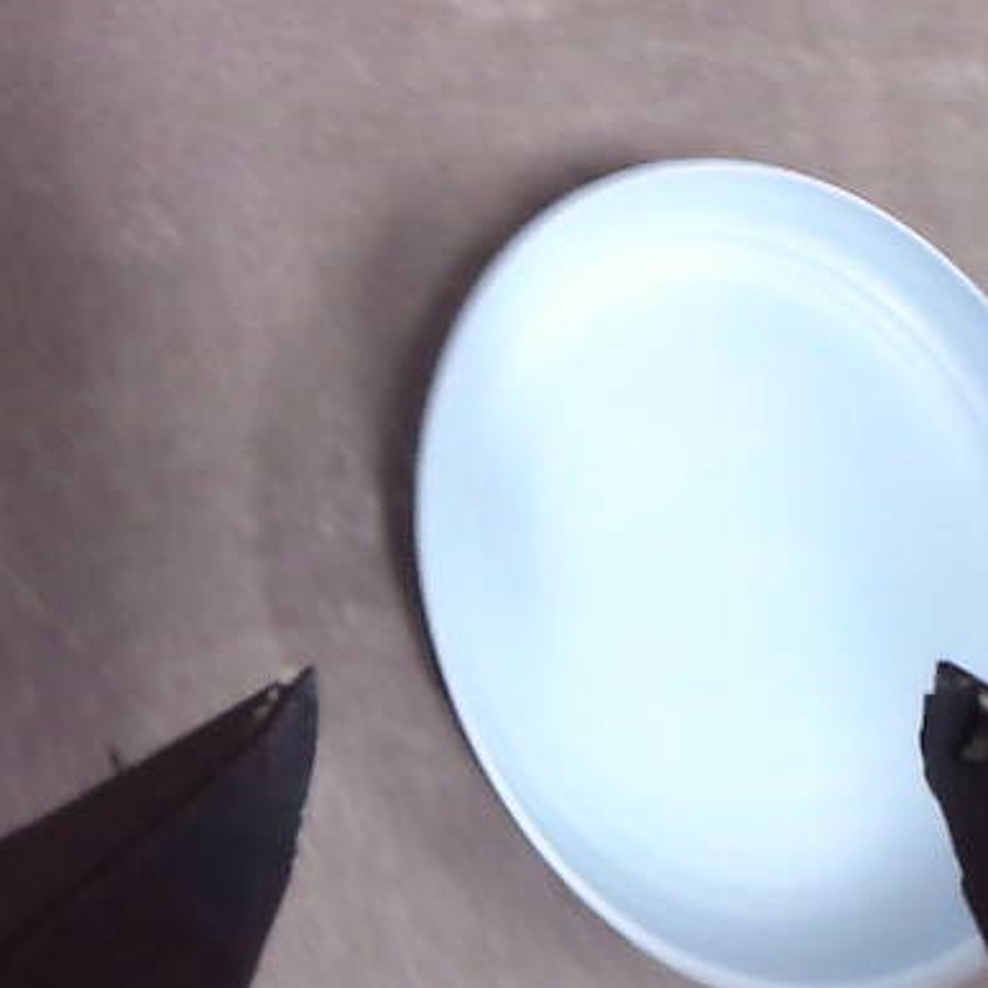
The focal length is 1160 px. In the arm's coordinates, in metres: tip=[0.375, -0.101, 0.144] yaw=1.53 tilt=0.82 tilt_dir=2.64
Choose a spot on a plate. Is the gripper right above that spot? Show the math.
Plate: at (749, 468)
Going straight down, the gripper lands at: (357, 797)
Error right in the image ≈ 0.095 m
Error up in the image ≈ 0.087 m
Image right, in the arm's axes = (cos(yaw), sin(yaw)) = (cos(1.53), sin(1.53)) = (0.041, 0.999)
Image up, in the arm's axes = (-sin(yaw), cos(yaw)) = (-0.999, 0.041)
Move = error right × image right + error up × image up = 0.095 × (0.041, 0.999) + 0.087 × (-0.999, 0.041) = (-0.083, 0.098) m
Goal = tip + move = (0.375, -0.101) + (-0.083, 0.098) = (0.292, -0.003) m
Length of the move = √((-0.083)² + 0.098²) = 0.128 m
Lined up (within 0.02 m)? 0.128 ≥ 0.02, so no
